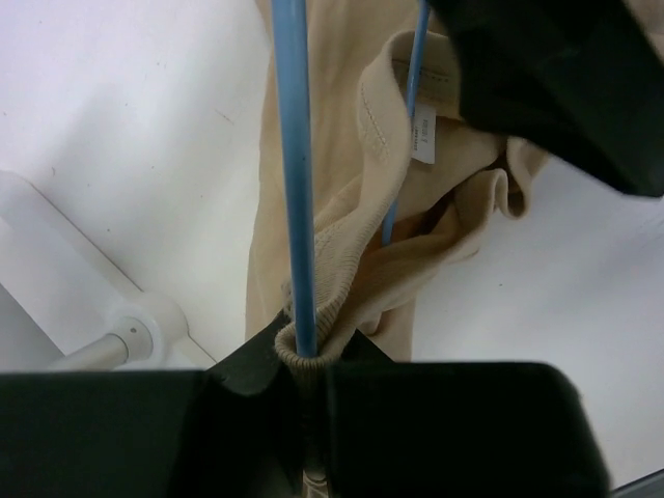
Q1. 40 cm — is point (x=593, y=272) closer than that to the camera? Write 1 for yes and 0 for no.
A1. 1

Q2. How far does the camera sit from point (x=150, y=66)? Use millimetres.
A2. I'd say 279 mm.

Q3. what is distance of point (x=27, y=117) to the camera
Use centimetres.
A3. 32.4 cm, roughly.

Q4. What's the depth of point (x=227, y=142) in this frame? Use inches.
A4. Roughly 10.8 in from the viewpoint.

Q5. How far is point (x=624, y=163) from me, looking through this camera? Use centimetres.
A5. I'd estimate 9.0 cm.

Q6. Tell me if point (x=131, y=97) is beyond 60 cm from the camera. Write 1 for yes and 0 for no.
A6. 0

